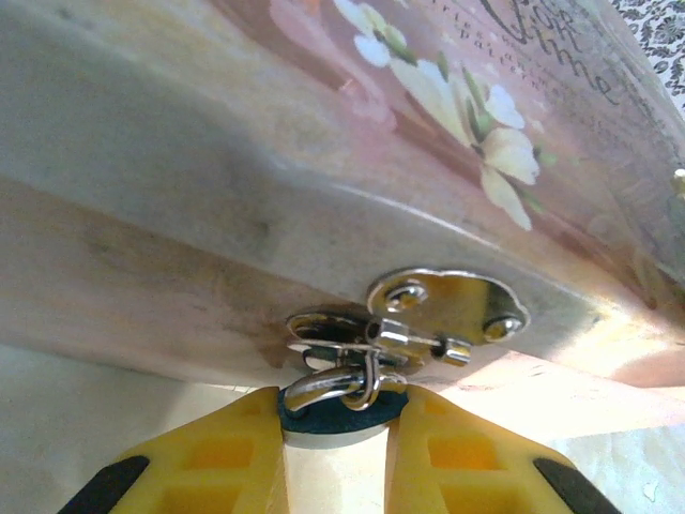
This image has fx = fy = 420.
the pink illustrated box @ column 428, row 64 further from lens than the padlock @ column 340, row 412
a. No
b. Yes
a. No
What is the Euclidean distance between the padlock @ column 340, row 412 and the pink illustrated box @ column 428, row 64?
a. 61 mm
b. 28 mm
a. 61 mm
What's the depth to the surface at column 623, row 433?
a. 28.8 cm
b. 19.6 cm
b. 19.6 cm
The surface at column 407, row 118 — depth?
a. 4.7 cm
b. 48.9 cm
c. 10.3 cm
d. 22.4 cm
a. 4.7 cm
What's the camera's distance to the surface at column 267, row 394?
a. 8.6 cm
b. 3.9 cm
a. 8.6 cm
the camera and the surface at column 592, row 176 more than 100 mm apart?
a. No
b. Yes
a. No
